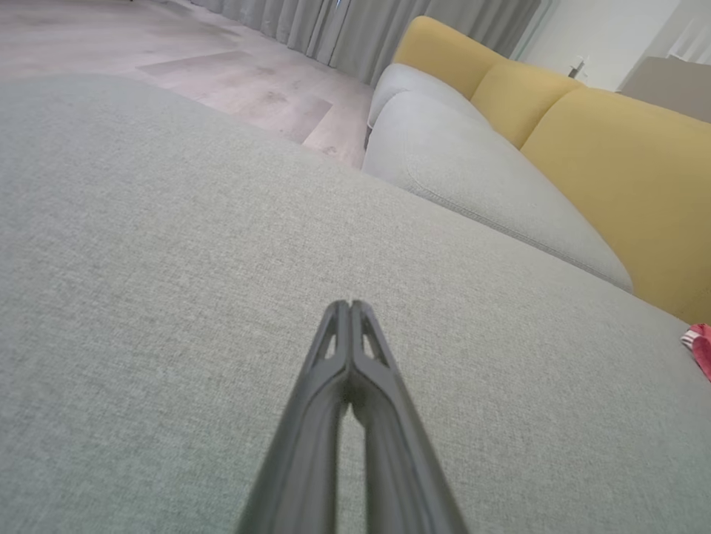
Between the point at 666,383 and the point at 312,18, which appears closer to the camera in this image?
the point at 666,383

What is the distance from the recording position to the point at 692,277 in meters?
0.675

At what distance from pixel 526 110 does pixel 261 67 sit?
1.562 metres

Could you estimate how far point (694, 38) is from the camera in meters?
1.441

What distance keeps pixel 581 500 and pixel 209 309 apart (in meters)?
0.223

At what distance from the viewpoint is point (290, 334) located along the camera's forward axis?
191 mm

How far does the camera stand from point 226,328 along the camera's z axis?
0.584 ft

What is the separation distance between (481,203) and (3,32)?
1.698 m

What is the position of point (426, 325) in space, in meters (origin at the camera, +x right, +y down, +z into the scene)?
(0.047, 0.039, 0.238)

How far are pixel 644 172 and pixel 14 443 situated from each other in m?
1.164

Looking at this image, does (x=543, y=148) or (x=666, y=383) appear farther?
(x=543, y=148)

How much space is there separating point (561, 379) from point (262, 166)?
0.963ft

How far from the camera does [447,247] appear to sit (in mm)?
341

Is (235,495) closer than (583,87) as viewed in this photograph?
Yes

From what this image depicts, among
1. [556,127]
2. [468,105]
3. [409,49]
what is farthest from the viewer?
[409,49]

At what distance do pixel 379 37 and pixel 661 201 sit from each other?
9.891 ft

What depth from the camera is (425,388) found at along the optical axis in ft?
0.657

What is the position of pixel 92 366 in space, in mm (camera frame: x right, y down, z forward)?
(-107, 40, 141)

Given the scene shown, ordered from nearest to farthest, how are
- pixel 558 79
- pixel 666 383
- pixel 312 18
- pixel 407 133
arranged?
pixel 666 383
pixel 407 133
pixel 558 79
pixel 312 18

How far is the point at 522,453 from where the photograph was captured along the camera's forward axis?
0.195 meters

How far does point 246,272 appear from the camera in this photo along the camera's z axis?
8.29 inches

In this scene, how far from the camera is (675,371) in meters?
0.339

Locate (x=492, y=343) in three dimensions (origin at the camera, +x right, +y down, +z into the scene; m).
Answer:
(0.096, 0.054, 0.253)
